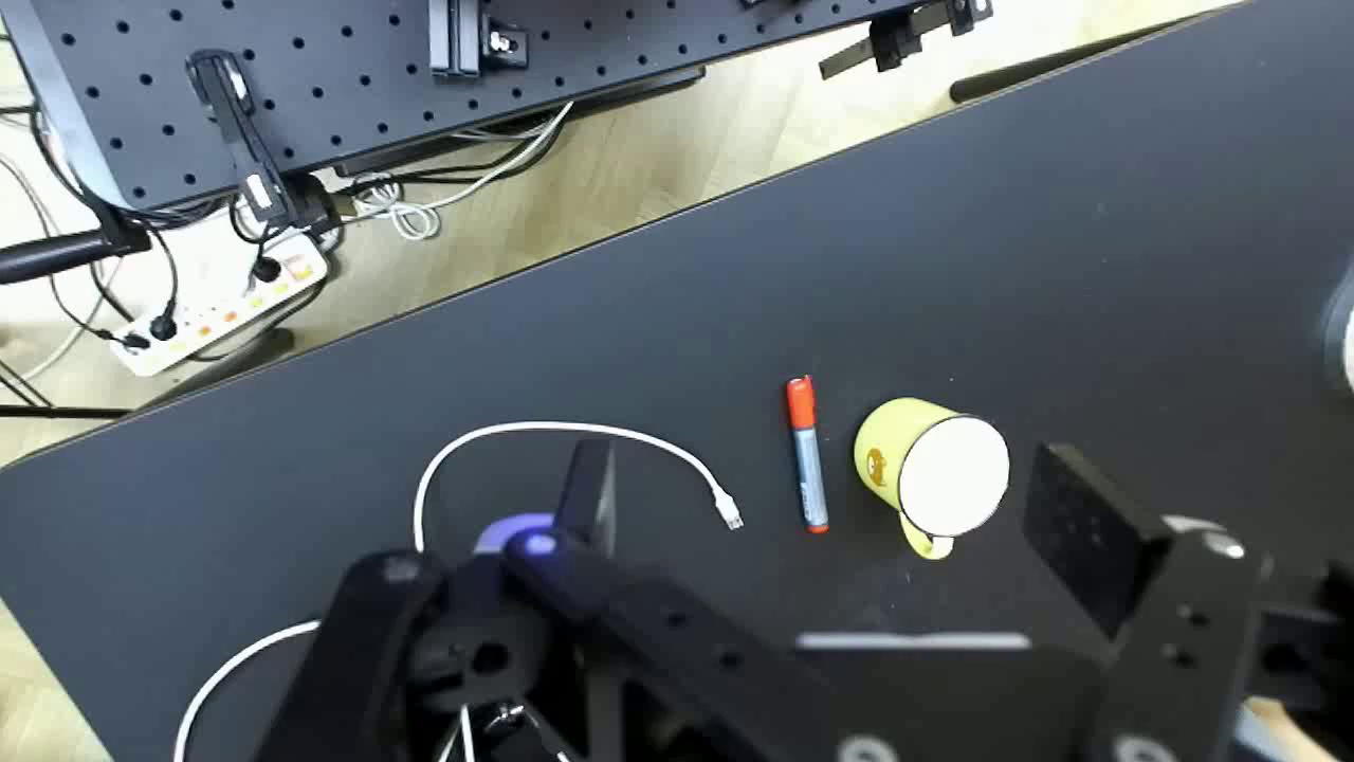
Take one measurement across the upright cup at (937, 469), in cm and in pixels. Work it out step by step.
Real span ≈ 11.8 cm
Edge pixels: (880, 406), (984, 521)
Span in the image = √((984 − 880)² + (521 − 406)²) = 155 px
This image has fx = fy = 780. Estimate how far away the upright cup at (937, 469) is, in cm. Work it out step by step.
Distance = focal length × real span / span in the image = 780 × 11.8 / 155 = 59.4 cm
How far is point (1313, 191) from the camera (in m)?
0.72
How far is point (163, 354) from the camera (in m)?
1.20
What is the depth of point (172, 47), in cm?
46.8
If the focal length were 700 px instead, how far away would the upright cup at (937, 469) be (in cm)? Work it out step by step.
Distance = focal length × real span / span in the image = 700 × 11.8 / 155 = 53.3 cm
